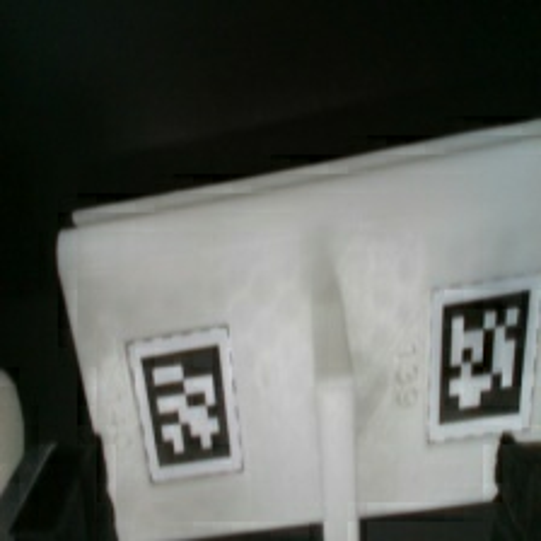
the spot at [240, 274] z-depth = 9.1 centimetres
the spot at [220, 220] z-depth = 8.9 centimetres
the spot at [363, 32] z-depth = 9.1 centimetres
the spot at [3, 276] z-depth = 10.8 centimetres
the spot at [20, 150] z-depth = 9.9 centimetres
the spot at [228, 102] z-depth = 9.5 centimetres
